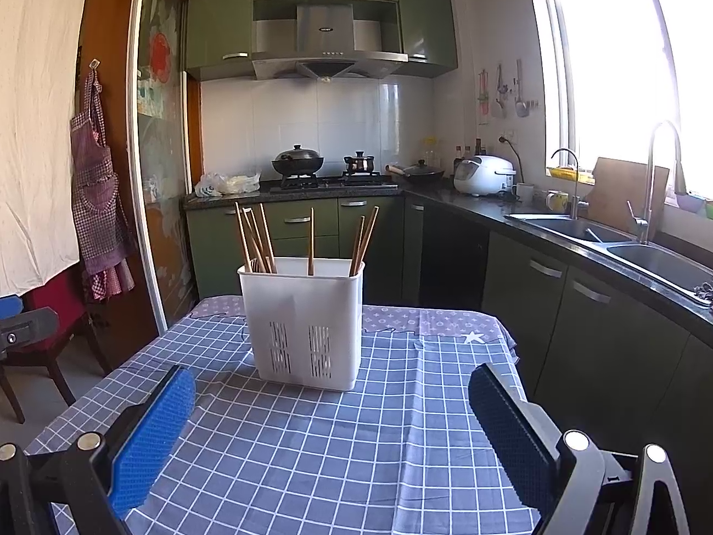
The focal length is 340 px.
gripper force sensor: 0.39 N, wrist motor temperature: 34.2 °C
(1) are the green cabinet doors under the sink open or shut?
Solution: the cabinet doors under the sink are shut.
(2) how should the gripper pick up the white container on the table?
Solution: grip it gently by its sides and keep it upright so the sticks don't spill out.
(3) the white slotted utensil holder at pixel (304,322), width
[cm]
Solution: approx. 14.1 cm
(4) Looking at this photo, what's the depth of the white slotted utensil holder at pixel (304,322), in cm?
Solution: approx. 38.9 cm
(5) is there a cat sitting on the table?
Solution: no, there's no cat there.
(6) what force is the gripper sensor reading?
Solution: 0.39 N
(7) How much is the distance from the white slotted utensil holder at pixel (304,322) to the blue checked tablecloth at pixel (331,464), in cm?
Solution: approx. 16.4 cm
